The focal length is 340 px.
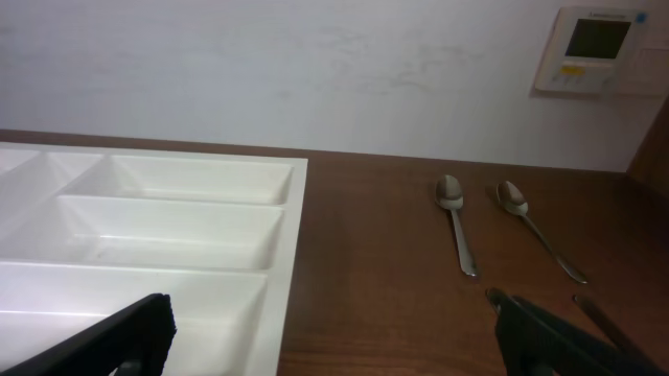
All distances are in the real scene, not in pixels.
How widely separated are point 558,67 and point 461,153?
0.654ft

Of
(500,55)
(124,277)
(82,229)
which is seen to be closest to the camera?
(124,277)

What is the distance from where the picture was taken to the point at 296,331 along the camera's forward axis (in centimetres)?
28.7

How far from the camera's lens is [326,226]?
42.0cm

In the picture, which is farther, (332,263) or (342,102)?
(342,102)

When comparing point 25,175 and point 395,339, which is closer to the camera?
point 395,339

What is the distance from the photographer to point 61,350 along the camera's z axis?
0.062m

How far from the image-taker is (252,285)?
276 millimetres

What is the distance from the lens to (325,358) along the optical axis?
267 mm

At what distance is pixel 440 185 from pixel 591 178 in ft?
1.054

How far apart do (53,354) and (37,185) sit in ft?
1.572

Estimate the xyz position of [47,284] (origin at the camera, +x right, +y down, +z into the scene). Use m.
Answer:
(-0.236, 0.081, 0.279)

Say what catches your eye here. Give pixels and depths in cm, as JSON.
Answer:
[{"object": "thermostat panel", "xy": [599, 47], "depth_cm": 52.3}]

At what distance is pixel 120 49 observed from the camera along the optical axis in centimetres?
55.3

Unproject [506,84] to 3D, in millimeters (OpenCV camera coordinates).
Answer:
(291, -171, 561)

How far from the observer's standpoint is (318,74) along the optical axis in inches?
22.31

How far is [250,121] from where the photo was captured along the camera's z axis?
1.998ft

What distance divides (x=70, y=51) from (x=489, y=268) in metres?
0.707
